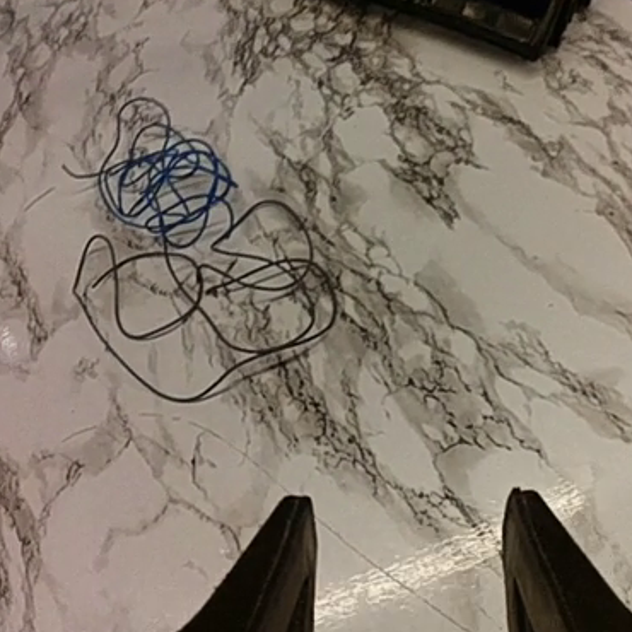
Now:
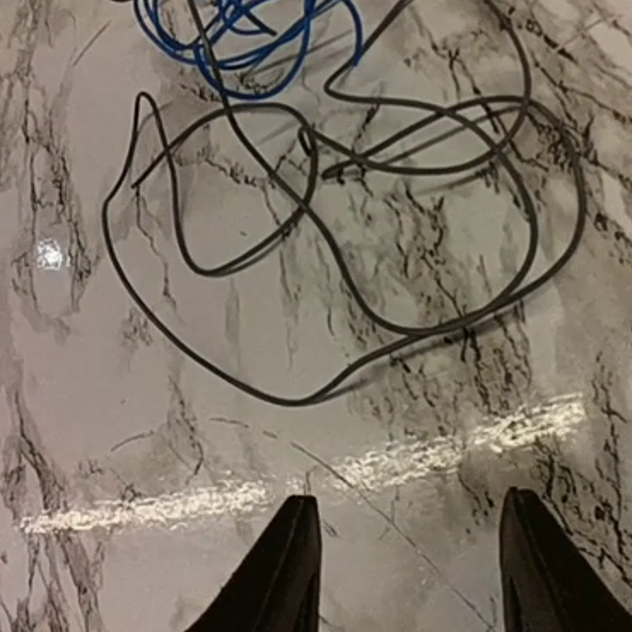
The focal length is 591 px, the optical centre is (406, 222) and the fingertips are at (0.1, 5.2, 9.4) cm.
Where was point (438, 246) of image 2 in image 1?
[266, 326]
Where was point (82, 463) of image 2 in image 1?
[35, 453]
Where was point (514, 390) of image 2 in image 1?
[304, 387]
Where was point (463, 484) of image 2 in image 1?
[282, 431]
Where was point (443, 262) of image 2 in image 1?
[268, 333]
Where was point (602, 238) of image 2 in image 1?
[343, 322]
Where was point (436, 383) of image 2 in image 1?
[266, 386]
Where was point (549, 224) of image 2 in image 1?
[319, 316]
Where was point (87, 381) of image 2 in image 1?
[43, 402]
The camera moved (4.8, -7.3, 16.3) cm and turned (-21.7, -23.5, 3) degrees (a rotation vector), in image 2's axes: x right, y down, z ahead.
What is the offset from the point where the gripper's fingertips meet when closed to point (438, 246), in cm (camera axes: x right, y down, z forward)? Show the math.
Match in image 1: (266, 326)
Lens distortion: small
Without the rotation = (266, 326) rotated by (21.7, 23.5, -3) degrees = (514, 97)
Disparity in y = 97 - 246 = -149 px
Pixels from centre = 97 - 222 = -125 px
Depth = (focal length × move down - pixels from centre × move ahead) / disparity = (591 × (-7.3) - (-125) × 16.3) / (-149) = (-4314.3 - (-2037.5)) / (-149) = -2276.8 / (-149) = 15.3 cm
Right of the camera = (x - centre x) × depth / focal length = (438 - 406) × 15.3 / 591 = 0.8 cm
Down from the camera = (y - centre y) × depth / focal length = (246 - 222) × 15.3 / 591 = 0.6 cm
Offset = (right, down, depth) - fingertips = (0.8, 0.6, 15.3) - (0.1, 5.2, 9.4) = (0.7, -4.6, 5.9) cm
If I closed now, would that point be between the fingertips? no
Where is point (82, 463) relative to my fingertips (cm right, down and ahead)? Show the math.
Match in image 1: (35, 453)
Lens distortion: too large to triangulate
Depth by eye ≈ 18.1 cm
Right of the camera ≈ -11.8 cm
Down from the camera ≈ 8.8 cm
Offset = (right, down, depth) - fingertips = (-11.8, 8.8, 18.1) - (0.1, 5.2, 9.4) = (-11.9, 3.6, 8.7) cm
If I closed now, would that point be between the fingertips? no
